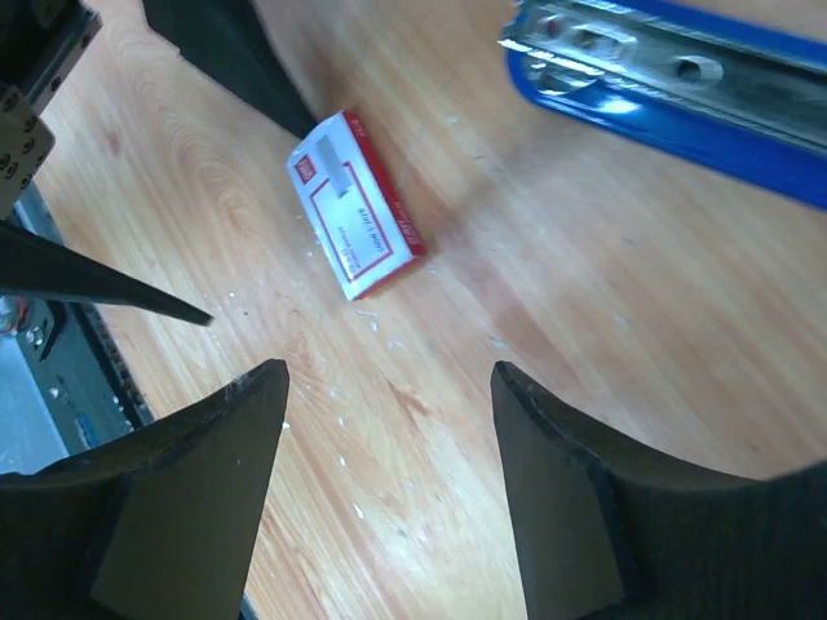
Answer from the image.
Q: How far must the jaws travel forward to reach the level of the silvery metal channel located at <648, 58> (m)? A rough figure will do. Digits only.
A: 0.04
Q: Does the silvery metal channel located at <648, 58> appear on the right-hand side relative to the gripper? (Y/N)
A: Y.
